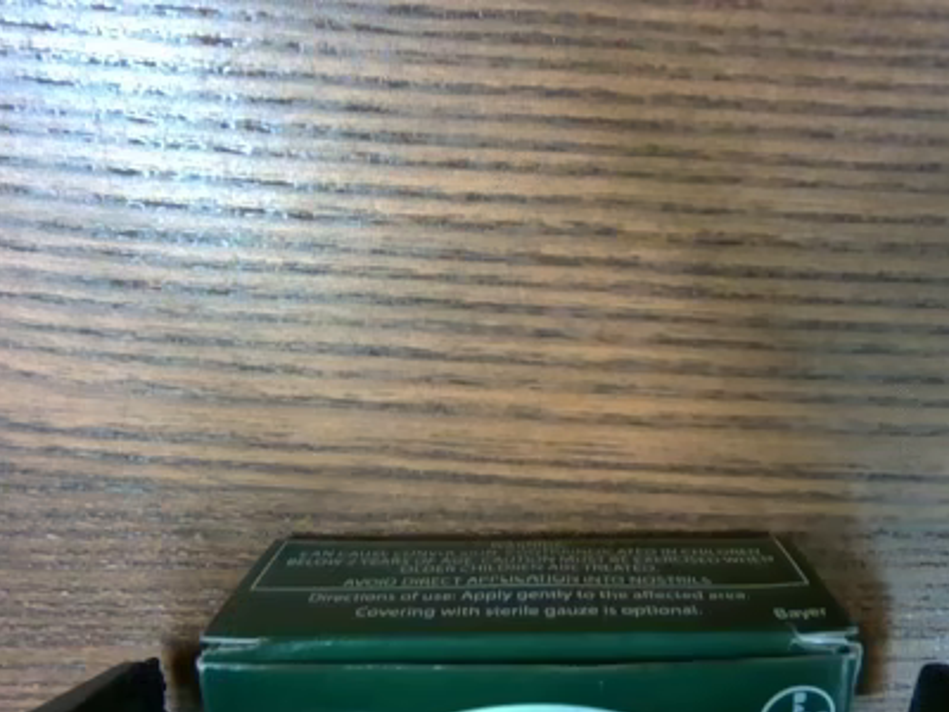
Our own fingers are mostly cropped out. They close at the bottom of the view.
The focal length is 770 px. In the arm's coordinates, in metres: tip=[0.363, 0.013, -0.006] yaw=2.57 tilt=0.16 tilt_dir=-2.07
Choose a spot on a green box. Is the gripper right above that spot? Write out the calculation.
Green box: pixel (558, 696)
Going straight down, the gripper lands at: (535, 701)
Offset right in the picture ≈ 0.002 m
Offset up in the picture ≈ 0.015 m
Picture right, in the arm's axes = (cos(yaw), sin(yaw)) = (cos(2.57), sin(2.57)) = (-0.841, 0.541)
Picture up, in the arm's axes = (-sin(yaw), cos(yaw)) = (-0.541, -0.841)
Move = offset right × picture right + offset up × picture up = 0.002 × (-0.841, 0.541) + 0.015 × (-0.541, -0.841) = (-0.010, -0.012) m
Goal = tip + move = (0.363, 0.013) + (-0.010, -0.012) = (0.353, 0.001) m
Length of the move = √((-0.010)² + (-0.012)²) = 0.016 m
Lined up (within 0.02 m)? 0.016 < 0.02, so yes
